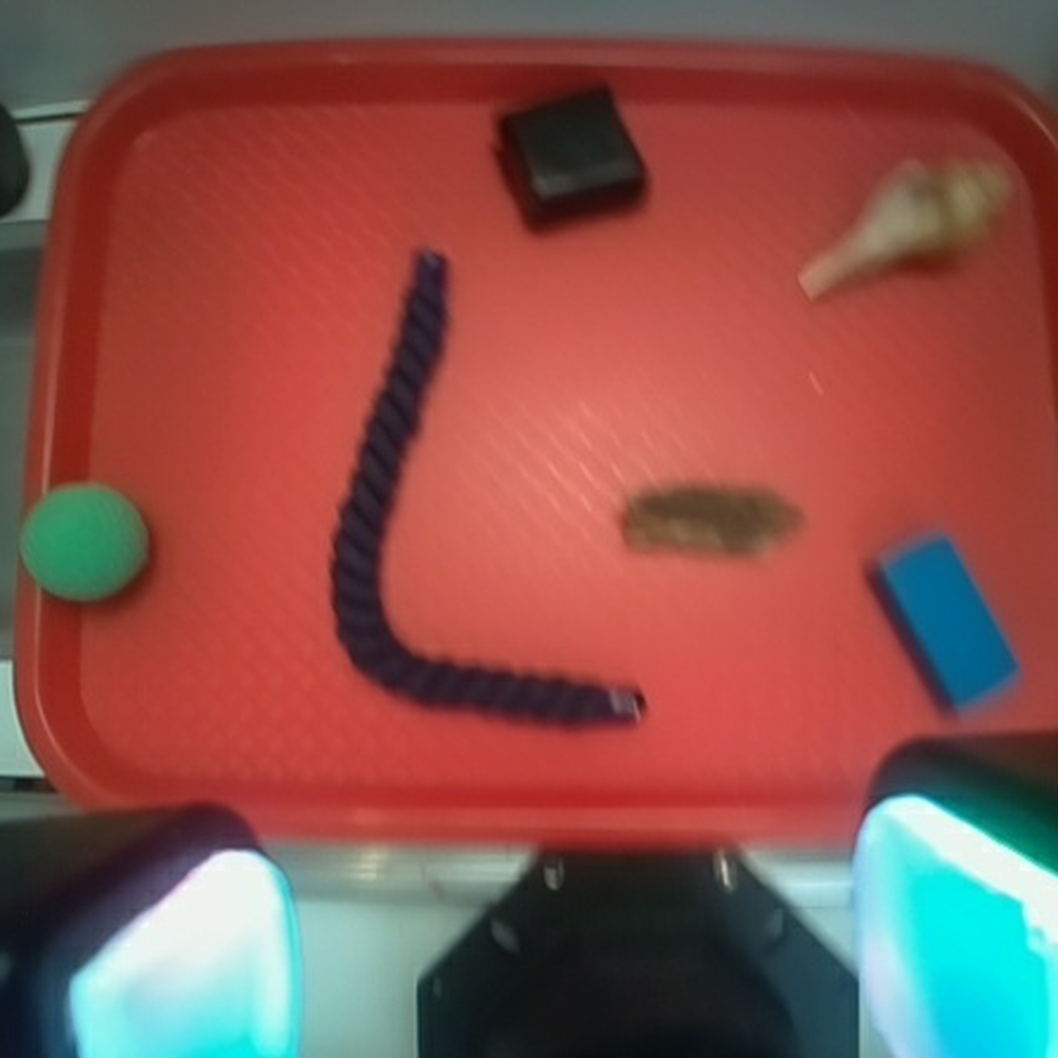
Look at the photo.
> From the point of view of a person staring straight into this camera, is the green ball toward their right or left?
Right.
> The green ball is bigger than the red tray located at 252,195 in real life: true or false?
False.
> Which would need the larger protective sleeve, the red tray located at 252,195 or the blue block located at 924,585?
The red tray.
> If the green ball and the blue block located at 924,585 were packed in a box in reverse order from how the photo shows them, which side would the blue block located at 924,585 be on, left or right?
Left.
